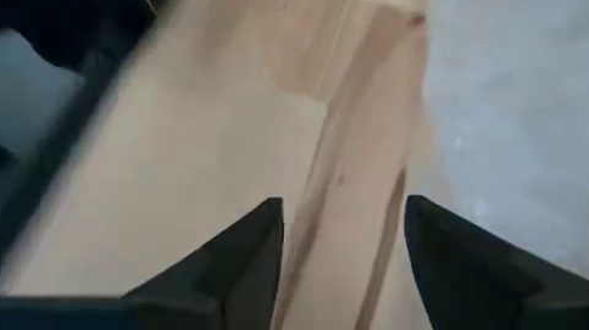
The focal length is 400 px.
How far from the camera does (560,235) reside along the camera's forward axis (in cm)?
17.0

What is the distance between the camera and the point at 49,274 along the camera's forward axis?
15.3 cm

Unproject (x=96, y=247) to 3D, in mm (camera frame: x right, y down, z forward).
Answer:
(-76, 32, 158)

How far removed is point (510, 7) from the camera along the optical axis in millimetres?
220

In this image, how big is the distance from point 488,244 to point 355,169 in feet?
0.34

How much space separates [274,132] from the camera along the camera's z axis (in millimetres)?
181

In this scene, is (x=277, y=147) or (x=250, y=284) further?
(x=277, y=147)

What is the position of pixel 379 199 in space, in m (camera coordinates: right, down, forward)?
(0.037, 0.015, 0.171)

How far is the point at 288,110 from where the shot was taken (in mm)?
185

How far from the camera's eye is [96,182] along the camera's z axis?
16.8 cm

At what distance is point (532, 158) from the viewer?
183mm

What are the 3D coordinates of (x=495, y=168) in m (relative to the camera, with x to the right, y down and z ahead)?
(0.094, 0.002, 0.180)

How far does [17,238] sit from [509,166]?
0.21 m

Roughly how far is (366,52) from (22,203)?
167 mm

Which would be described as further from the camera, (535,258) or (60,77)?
(60,77)

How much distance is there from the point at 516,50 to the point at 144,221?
0.21 m

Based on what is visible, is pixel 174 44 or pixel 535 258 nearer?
pixel 535 258

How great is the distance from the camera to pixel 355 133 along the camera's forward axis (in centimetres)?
18.3

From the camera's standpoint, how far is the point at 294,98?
18.8 cm

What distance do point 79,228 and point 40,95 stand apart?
0.217 ft

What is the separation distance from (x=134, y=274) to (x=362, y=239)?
0.09 meters
